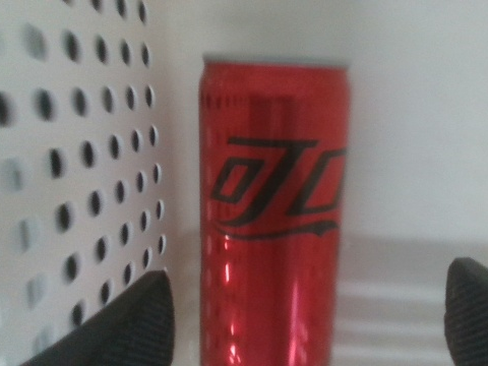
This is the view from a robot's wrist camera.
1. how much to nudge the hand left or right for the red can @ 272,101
Looks like 1.2 centimetres to the left.
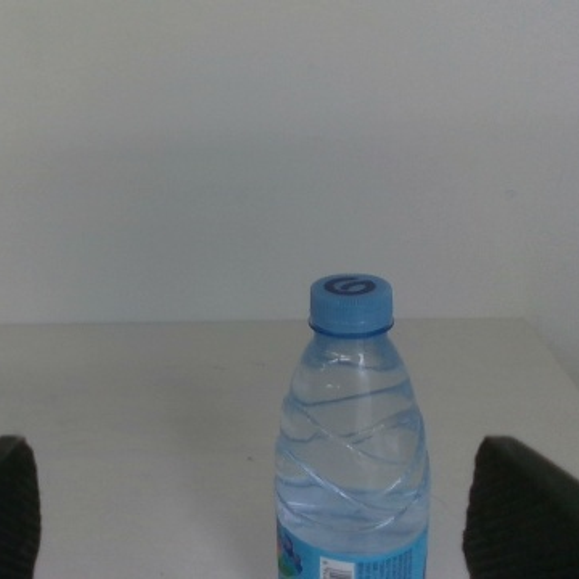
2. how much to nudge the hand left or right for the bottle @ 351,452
Looks like 4.4 centimetres to the right.
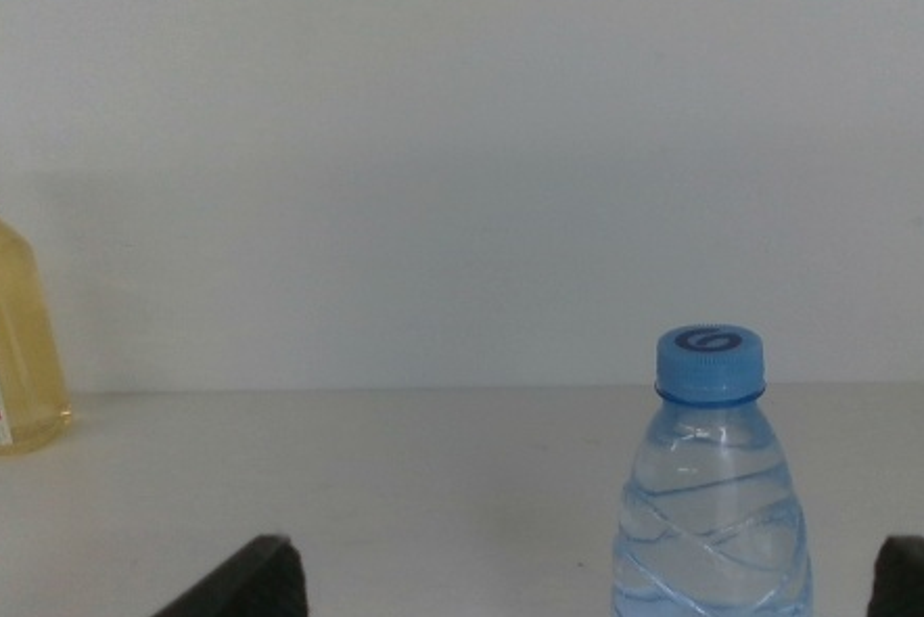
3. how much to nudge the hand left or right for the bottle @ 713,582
Looks like 4.4 centimetres to the right.
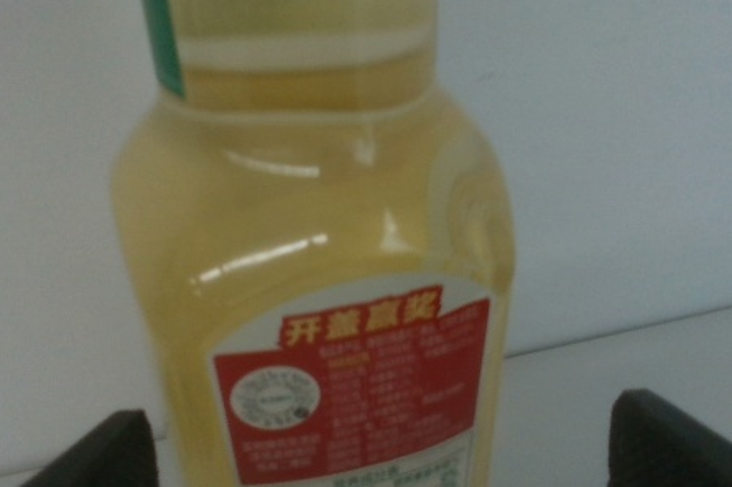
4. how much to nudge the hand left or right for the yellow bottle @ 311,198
Looks like 1.9 centimetres to the left.
